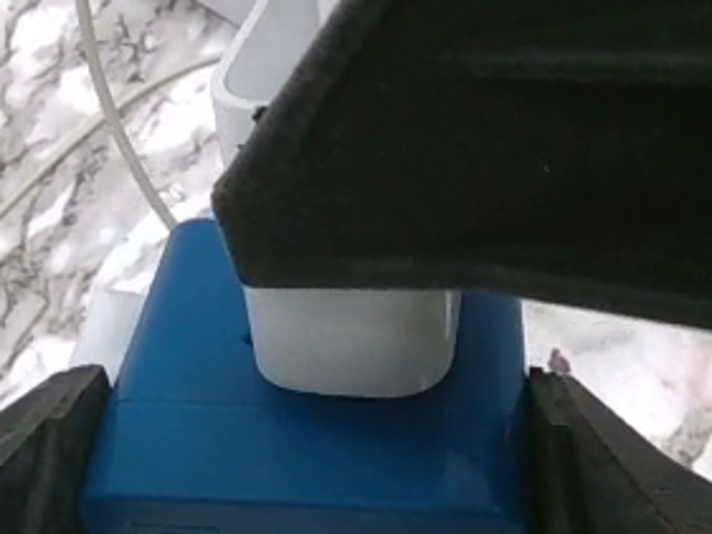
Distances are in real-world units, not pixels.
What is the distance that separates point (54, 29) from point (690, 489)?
28.6cm

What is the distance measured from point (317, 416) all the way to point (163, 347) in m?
0.027

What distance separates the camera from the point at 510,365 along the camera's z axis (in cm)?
13.7

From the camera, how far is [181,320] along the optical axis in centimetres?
14.7

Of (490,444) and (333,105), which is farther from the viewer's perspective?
(490,444)

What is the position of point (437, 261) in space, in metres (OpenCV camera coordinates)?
(0.008, 0.000, 0.099)

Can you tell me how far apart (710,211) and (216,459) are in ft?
0.227

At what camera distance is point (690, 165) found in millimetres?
84

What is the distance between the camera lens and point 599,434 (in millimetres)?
117

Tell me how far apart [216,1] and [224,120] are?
0.240m

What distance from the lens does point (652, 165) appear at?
0.085 meters

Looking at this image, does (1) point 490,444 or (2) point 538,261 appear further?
(1) point 490,444

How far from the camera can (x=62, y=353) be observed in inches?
11.80

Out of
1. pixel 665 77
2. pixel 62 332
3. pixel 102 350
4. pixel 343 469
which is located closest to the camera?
pixel 665 77

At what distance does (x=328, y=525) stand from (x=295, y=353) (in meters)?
0.022

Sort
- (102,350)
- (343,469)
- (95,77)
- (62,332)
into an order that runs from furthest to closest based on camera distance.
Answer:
1. (95,77)
2. (62,332)
3. (102,350)
4. (343,469)

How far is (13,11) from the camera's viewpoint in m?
0.329

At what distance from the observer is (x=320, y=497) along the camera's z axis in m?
0.121

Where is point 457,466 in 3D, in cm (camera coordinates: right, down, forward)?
(1.3, 2.5, 12.3)

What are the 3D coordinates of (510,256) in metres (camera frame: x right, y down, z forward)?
(0.015, -0.001, 0.095)

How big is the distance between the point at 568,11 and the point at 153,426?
7.9cm

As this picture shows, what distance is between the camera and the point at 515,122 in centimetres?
8.7
